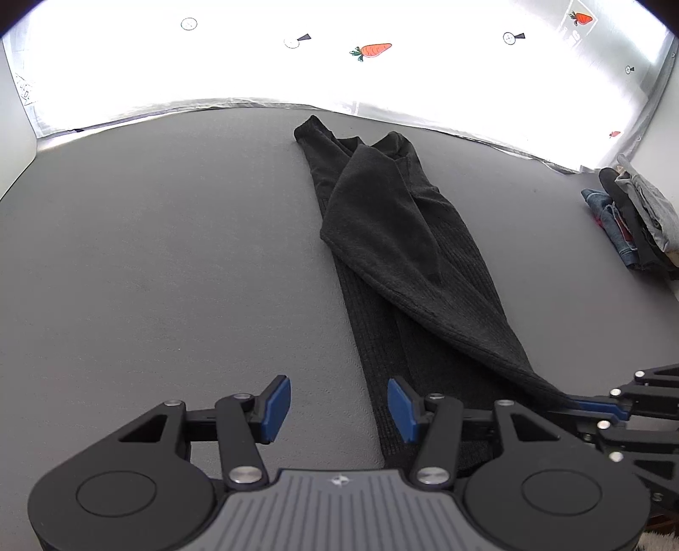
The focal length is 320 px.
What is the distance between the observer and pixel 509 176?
0.55 metres

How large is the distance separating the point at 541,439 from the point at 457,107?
2.212ft

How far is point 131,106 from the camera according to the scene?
406 mm

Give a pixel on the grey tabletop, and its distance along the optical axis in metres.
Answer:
[170, 254], 0.275 metres

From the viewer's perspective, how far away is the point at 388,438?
0.21 meters

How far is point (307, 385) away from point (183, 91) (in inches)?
22.32

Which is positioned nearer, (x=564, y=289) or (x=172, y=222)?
(x=172, y=222)

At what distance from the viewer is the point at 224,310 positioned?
10.02 inches

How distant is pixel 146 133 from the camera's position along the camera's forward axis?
0.40 meters

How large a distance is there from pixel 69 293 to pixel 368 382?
297mm

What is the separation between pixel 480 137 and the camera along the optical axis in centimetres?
61.1

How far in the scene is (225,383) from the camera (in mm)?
220

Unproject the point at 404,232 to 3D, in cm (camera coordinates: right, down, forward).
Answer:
(6.4, -7.4, 30.8)

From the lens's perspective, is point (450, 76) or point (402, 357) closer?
point (402, 357)

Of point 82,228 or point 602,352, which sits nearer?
point 82,228

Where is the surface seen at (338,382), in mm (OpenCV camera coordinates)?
(-2, 59, 239)

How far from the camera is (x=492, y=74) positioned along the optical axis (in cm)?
44.5

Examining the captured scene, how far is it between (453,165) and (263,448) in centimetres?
53.3
